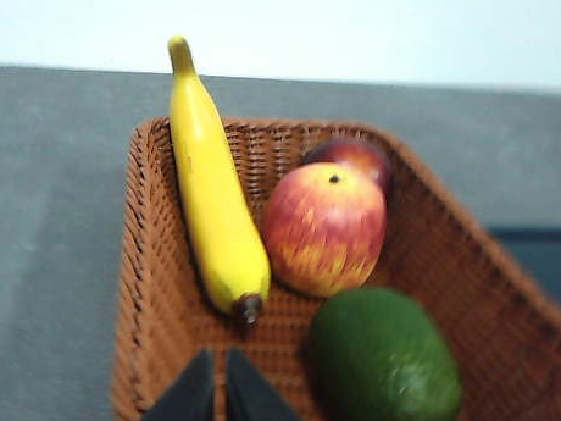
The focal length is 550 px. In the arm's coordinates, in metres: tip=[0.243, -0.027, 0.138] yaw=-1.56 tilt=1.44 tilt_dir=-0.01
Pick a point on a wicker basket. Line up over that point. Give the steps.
Wicker basket: pixel (510, 385)
Spot straight below the gripper: below the image
Error right in the image ~ 0.139 m
Error up in the image ~ 0.093 m
Image right, in the arm's axes = (cos(yaw), sin(yaw)) = (cos(-1.56), sin(-1.56)) = (0.011, -1.000)
Image up, in the arm's axes = (-sin(yaw), cos(yaw)) = (1.000, 0.011)
Move = error right * image right + error up * image up = 0.139 * (0.011, -1.000) + 0.093 * (1.000, 0.011) = (0.095, -0.138) m
Target = tip + move = (0.243, -0.027) + (0.095, -0.138) = (0.338, -0.165) m
Distance to move = sqrt(0.095**2 + (-0.138)**2) = 0.168 m
Lined up before the move (within 0.02 m)? 0.168 >= 0.02, so no
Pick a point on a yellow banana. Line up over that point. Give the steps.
Yellow banana: pixel (231, 255)
Spot straight below the gripper: below the image
Error right in the image ~ 0.012 m
Error up in the image ~ 0.152 m
Image right, in the arm's axes = (cos(yaw), sin(yaw)) = (cos(-1.56), sin(-1.56)) = (0.011, -1.000)
Image up, in the arm's axes = (-sin(yaw), cos(yaw)) = (1.000, 0.011)
Move = error right * image right + error up * image up = 0.012 * (0.011, -1.000) + 0.152 * (1.000, 0.011) = (0.152, -0.010) m
Target = tip + move = (0.243, -0.027) + (0.152, -0.010) = (0.395, -0.037) m
Distance to move = sqrt(0.152**2 + (-0.010)**2) = 0.152 m
Lined up before the move (within 0.02 m)? 0.152 >= 0.02, so no
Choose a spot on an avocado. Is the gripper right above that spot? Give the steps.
Avocado: pixel (379, 356)
Spot straight below the gripper: below the image
Error right in the image ~ 0.070 m
Error up in the image ~ 0.078 m
Image right, in the arm's axes = (cos(yaw), sin(yaw)) = (cos(-1.56), sin(-1.56)) = (0.011, -1.000)
Image up, in the arm's axes = (-sin(yaw), cos(yaw)) = (1.000, 0.011)
Move = error right * image right + error up * image up = 0.070 * (0.011, -1.000) + 0.078 * (1.000, 0.011) = (0.079, -0.069) m
Target = tip + move = (0.243, -0.027) + (0.079, -0.069) = (0.322, -0.096) m
Distance to move = sqrt(0.079**2 + (-0.069)**2) = 0.105 m
Lined up (within 0.02 m)? 0.105 >= 0.02, so no
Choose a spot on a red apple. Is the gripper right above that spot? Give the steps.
Red apple: pixel (326, 212)
Spot straight below the gripper: below the image
Error right in the image ~ 0.061 m
Error up in the image ~ 0.170 m
Image right, in the arm's axes = (cos(yaw), sin(yaw)) = (cos(-1.56), sin(-1.56)) = (0.011, -1.000)
Image up, in the arm's axes = (-sin(yaw), cos(yaw)) = (1.000, 0.011)
Move = error right * image right + error up * image up = 0.061 * (0.011, -1.000) + 0.170 * (1.000, 0.011) = (0.171, -0.059) m
Target = tip + move = (0.243, -0.027) + (0.171, -0.059) = (0.414, -0.086) m
Distance to move = sqrt(0.171**2 + (-0.059)**2) = 0.181 m
Lined up (within 0.02 m)? 0.181 >= 0.02, so no
